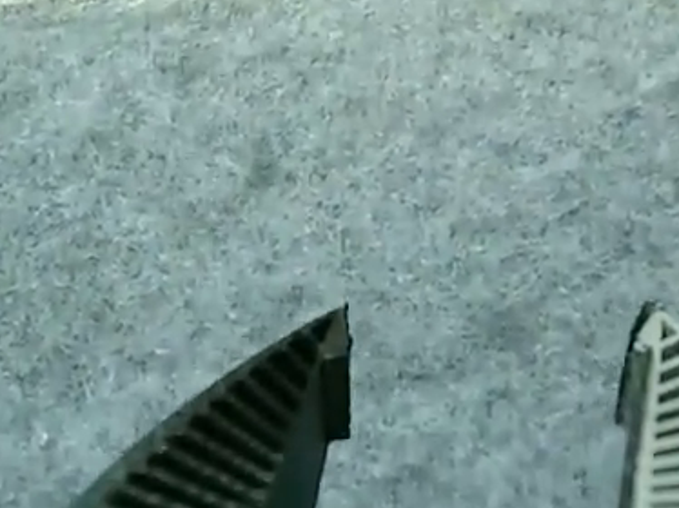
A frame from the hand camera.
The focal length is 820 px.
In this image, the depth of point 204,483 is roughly 9 centimeters.
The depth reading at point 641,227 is 15 centimeters.
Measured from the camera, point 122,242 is 19 centimeters away.
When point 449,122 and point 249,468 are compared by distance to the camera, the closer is point 249,468.
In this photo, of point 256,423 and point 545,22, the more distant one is point 545,22.
